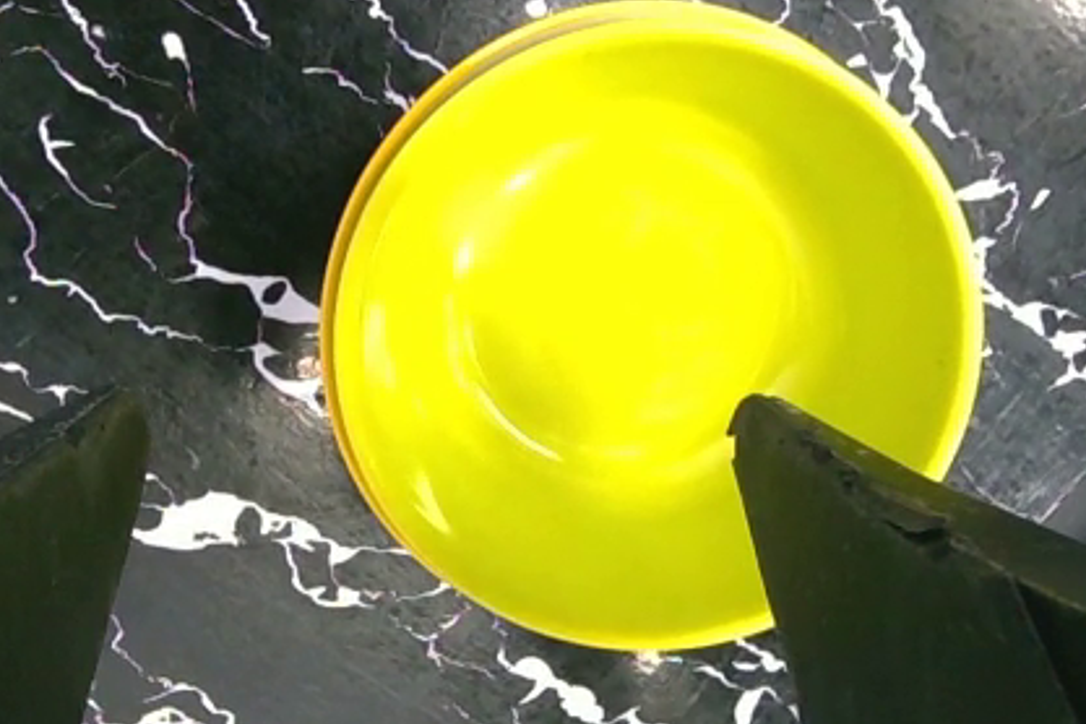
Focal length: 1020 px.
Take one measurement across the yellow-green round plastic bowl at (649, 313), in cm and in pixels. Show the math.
Actual size ≈ 11.4 cm
Edge pixels: (391, 534), (892, 110)
Apparent size = √((892 − 391)² + (534 − 110)²) = 656 px
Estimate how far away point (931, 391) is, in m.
0.186
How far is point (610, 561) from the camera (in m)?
0.203
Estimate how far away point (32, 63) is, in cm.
24.8
